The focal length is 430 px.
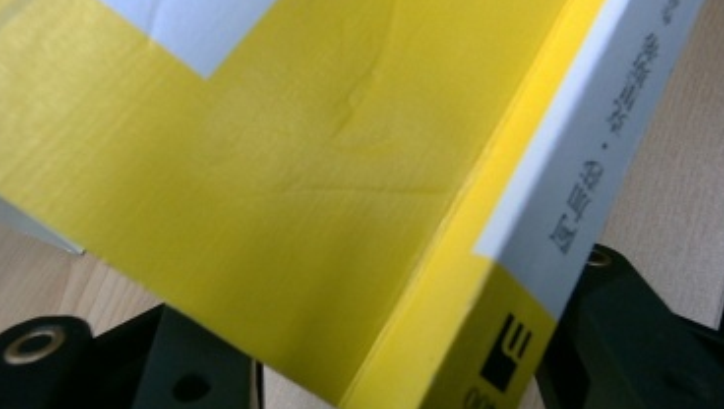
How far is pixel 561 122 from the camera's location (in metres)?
0.06

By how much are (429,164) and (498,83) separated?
18mm

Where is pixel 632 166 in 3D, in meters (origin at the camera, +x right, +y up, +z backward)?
(0.085, 0.012, -0.136)

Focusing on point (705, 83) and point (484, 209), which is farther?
point (705, 83)

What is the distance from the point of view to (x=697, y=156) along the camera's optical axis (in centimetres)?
13.0

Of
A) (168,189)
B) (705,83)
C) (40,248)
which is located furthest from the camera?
(40,248)

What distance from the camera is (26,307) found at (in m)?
0.22

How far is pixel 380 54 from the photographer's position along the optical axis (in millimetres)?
66

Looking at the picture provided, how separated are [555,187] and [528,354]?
0.03 metres

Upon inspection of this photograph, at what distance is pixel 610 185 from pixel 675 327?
23mm

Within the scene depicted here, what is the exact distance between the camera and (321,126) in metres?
0.06

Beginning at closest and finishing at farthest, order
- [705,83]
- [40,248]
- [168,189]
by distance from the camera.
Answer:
[168,189]
[705,83]
[40,248]

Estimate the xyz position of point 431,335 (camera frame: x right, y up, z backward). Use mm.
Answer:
(10, -18, -61)

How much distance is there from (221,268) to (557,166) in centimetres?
5.2

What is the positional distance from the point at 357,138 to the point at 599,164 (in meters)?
0.04

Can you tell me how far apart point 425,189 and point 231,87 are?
3.3cm

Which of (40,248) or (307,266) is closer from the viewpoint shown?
(307,266)

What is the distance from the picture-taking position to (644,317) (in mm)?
68

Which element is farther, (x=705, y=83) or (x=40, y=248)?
(x=40, y=248)

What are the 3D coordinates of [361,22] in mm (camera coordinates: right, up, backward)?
(0, 28, -65)

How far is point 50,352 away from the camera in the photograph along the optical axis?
6.2 centimetres

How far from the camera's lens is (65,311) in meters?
0.20

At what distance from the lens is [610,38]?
6.5 cm
